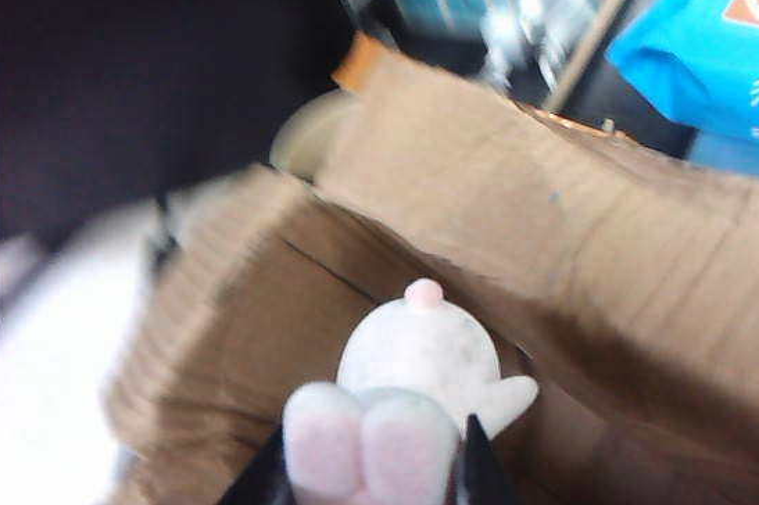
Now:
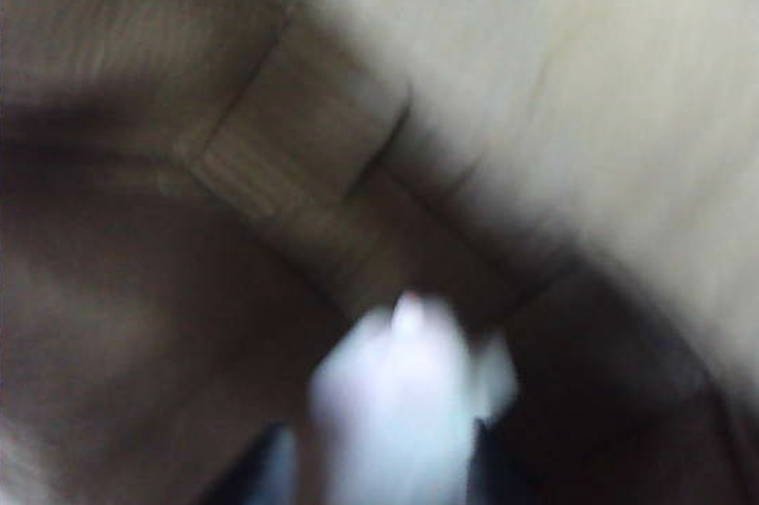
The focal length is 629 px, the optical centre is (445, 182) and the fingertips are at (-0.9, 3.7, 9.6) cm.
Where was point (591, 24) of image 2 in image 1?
[597, 231]
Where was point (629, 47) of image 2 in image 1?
[620, 235]
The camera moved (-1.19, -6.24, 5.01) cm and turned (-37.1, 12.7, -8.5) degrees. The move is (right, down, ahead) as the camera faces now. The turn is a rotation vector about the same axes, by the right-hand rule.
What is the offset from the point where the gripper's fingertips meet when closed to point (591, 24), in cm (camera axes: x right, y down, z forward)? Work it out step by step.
Same point in image 1: (597, 231)
Lens distortion: small
Corrected for the turn = (597, 231) rotated by (37.1, -12.7, 8.5) degrees = (488, -199)
Disparity in y = -199 - 24 = -223 px
Pixels from centre = -199 - 182 = -381 px
Depth = (focal length · move down - pixels from centre · move ahead) / disparity = (629 · (-6.24) - (-381) · 5.01) / (-223) = (-3924.96 - (-1908.81)) / (-223) = -2016.15 / (-223) = 9.0 cm
Right of the camera = (x - centre x) · depth / focal length = (591 - 445) · 9.0 / 629 = 2.1 cm
Down from the camera = (y - centre y) · depth / focal length = (24 - 182) · 9.0 / 629 = -2.3 cm
Offset = (right, down, depth) - fingertips = (2.1, -2.3, 9.0) - (-0.9, 3.7, 9.6) = (3.0, -6.0, -0.6) cm
Between the fingers? no
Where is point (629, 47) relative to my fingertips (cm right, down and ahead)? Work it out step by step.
Same point in image 1: (620, 235)
Lens distortion: small
Corrected for the turn = (620, 235) rotated by (37.1, -12.7, 8.5) degrees = (511, -189)
Disparity in y = -189 - 47 = -236 px
Pixels from centre = -189 - 182 = -371 px
Depth = (focal length · move down - pixels from centre · move ahead) / disparity = (629 · (-6.24) - (-371) · 5.01) / (-236) = (-3924.96 - (-1858.71)) / (-236) = -2066.25 / (-236) = 8.8 cm
Right of the camera = (x - centre x) · depth / focal length = (629 - 445) · 8.8 / 629 = 2.6 cm
Down from the camera = (y - centre y) · depth / focal length = (47 - 182) · 8.8 / 629 = -1.9 cm
Offset = (right, down, depth) - fingertips = (2.6, -1.9, 8.8) - (-0.9, 3.7, 9.6) = (3.5, -5.6, -0.8) cm
Between the fingers? no
